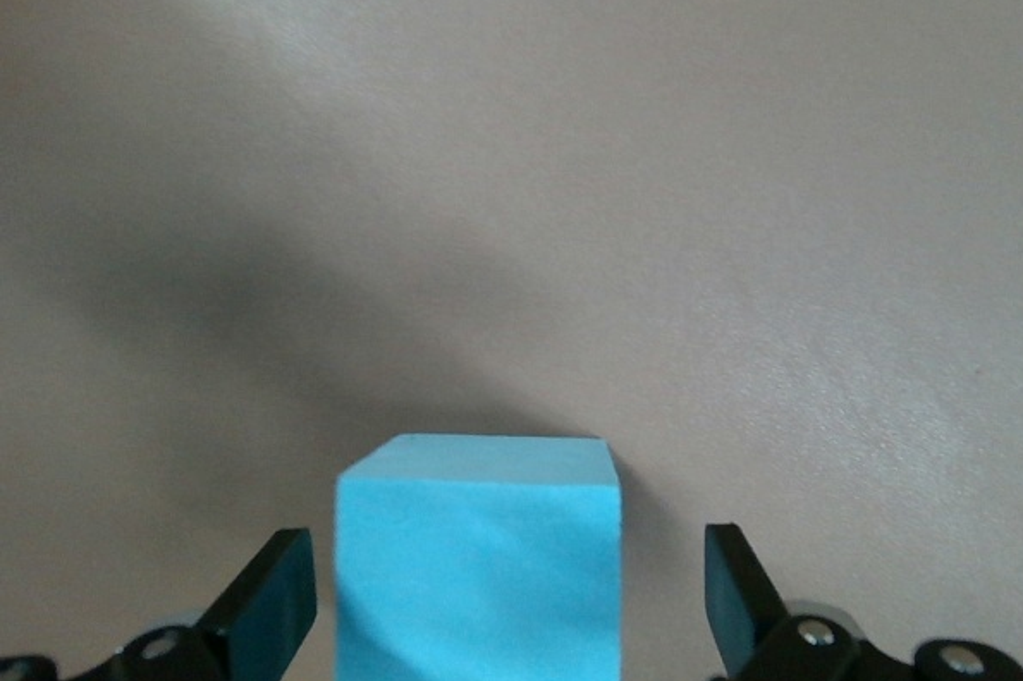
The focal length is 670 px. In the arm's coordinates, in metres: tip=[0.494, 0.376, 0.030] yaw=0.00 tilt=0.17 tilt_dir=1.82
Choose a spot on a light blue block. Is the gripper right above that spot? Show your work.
Light blue block: at (478, 570)
Where the gripper would land: (510, 537)
Gap right in the image ≈ -0.003 m
Gap up in the image ≈ 0.003 m
Image right, in the arm's axes = (cos(yaw), sin(yaw)) = (cos(0.00), sin(0.00)) = (1.000, 0.000)
Image up, in the arm's axes = (-sin(yaw), cos(yaw)) = (0.000, 1.000)
Move = gap right · image right + gap up · image up = -0.003 · (1.000, 0.000) + 0.003 · (0.000, 1.000) = (-0.003, 0.003) m
Goal = tip + move = (0.494, 0.376) + (-0.003, 0.003) = (0.491, 0.379) m
Distance to move = √((-0.003)² + 0.003²) = 0.004 m
Lined up (within 0.02 m)? 0.004 < 0.02, so yes
